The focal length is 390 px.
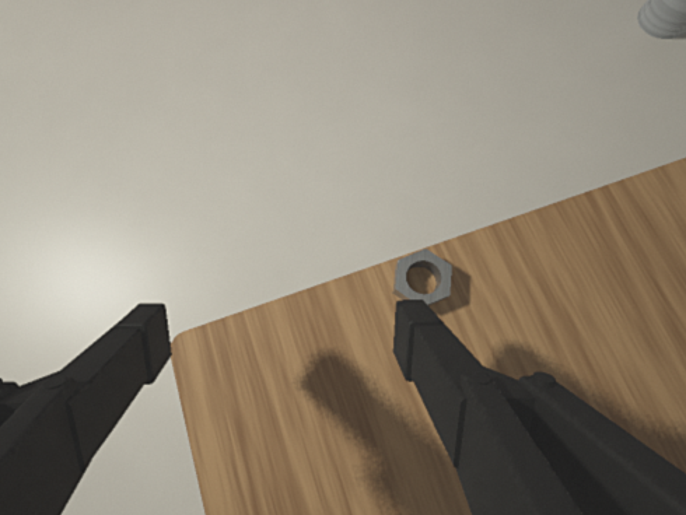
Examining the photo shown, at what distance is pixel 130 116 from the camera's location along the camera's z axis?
24.0 cm

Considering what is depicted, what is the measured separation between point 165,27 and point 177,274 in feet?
0.579

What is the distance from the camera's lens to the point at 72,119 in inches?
9.49

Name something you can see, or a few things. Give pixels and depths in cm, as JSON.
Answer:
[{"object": "nut", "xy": [429, 265], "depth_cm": 20.1}]

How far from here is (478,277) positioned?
206mm

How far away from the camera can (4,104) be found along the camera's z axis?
0.246 meters

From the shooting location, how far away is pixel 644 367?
0.635 ft

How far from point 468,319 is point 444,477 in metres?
0.075

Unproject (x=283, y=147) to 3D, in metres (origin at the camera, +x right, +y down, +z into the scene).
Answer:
(-0.037, -0.066, 0.230)

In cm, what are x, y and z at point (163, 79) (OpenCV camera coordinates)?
(-12.0, -11.8, 24.6)

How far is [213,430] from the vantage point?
0.620 ft

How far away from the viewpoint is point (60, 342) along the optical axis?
20.3 cm

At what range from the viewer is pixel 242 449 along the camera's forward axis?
18.6 centimetres
